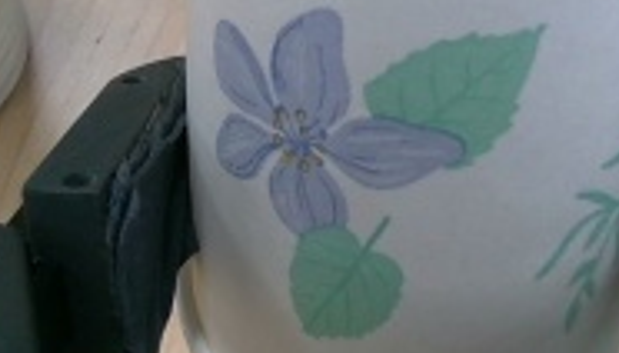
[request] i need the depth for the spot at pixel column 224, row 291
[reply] Approx. 8.9 centimetres.
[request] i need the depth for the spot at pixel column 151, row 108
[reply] Approx. 8.8 centimetres.
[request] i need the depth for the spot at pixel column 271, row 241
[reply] Approx. 7.8 centimetres.
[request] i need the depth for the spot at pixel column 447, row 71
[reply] Approx. 6.3 centimetres.
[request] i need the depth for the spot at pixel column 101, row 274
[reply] Approx. 7.4 centimetres.
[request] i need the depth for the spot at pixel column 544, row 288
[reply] Approx. 7.6 centimetres.
